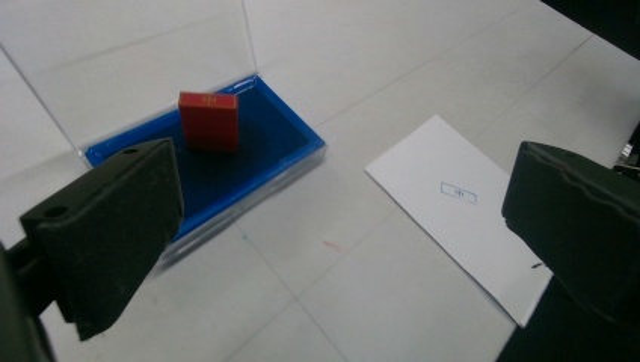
Query: The open blue case seen at (283, 142) vs the red block seen at (209, 119), which is nearer the lens?
Result: the red block
Query: Before I do anything, I need to know how wide the red block seen at (209, 119) is.
Result: 32 mm
Query: What is the true 3D distance from the open blue case seen at (283, 142) to the red block seen at (209, 119)?
Result: 58 mm
